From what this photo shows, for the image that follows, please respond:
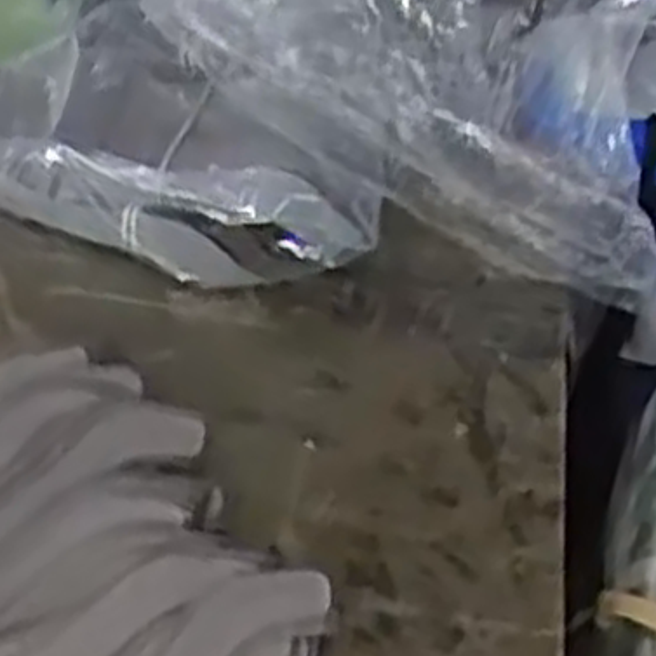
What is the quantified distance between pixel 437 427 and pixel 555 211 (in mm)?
125

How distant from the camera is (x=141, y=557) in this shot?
1.599 ft

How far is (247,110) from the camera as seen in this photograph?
22.65 inches

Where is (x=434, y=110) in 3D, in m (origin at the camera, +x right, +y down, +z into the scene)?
(0.049, -0.101, 0.589)

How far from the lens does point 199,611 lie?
0.470 meters

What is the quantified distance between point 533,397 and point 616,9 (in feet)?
0.779

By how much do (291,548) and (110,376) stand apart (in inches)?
4.21

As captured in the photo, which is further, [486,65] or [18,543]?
[486,65]

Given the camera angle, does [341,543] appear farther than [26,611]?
Yes

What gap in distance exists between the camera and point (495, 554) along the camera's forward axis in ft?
1.681

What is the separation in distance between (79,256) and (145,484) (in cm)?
16.5

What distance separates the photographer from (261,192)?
1.884 feet

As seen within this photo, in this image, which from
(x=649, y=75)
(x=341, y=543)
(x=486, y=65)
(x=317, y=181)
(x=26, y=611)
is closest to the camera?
(x=26, y=611)

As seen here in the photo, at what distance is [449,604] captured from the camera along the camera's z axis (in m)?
0.496

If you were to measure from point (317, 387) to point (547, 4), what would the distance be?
25.6 centimetres

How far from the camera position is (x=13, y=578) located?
1.570 feet

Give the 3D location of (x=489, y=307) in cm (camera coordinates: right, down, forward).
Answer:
(7.9, -1.0, 62.4)

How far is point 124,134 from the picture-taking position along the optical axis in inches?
24.99

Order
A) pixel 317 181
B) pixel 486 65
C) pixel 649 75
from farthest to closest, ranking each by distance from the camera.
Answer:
pixel 649 75 > pixel 486 65 > pixel 317 181

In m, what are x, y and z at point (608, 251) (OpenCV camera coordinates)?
(0.134, -0.037, 0.612)

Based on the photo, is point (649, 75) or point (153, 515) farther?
point (649, 75)

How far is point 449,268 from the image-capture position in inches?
24.61

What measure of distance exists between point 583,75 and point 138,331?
0.895 ft
